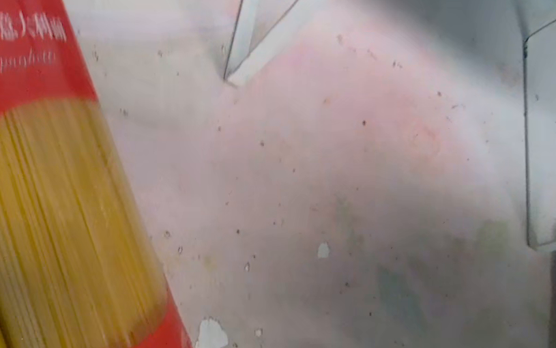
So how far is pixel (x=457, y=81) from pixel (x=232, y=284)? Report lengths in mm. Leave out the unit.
292
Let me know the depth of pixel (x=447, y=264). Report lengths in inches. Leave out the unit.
15.1
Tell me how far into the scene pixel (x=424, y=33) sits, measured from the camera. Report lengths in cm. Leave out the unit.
47.3
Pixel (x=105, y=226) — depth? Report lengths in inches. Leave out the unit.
7.8
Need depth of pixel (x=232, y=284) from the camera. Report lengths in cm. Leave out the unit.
26.6
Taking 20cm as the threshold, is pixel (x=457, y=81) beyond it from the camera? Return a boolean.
True
